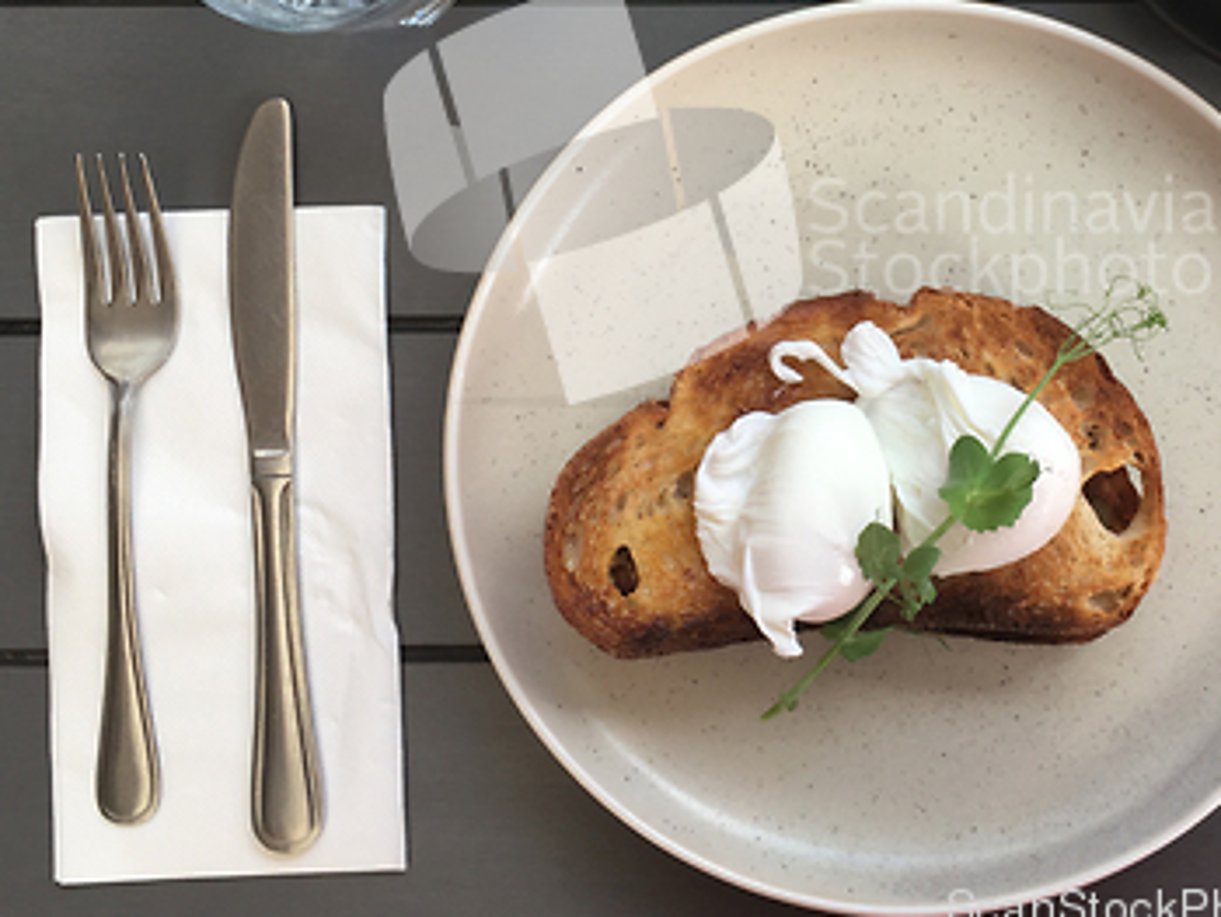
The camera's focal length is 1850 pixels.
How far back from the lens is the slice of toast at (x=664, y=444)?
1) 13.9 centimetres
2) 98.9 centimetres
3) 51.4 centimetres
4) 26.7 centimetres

3)

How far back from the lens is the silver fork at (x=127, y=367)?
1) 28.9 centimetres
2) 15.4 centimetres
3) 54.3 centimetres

3)

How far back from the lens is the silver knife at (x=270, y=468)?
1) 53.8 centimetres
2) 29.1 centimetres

1)

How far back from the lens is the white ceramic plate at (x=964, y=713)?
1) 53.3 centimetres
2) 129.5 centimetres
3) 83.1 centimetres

1)

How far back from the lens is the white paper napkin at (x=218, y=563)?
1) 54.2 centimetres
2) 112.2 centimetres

1)

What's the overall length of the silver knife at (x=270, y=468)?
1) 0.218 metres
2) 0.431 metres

1)

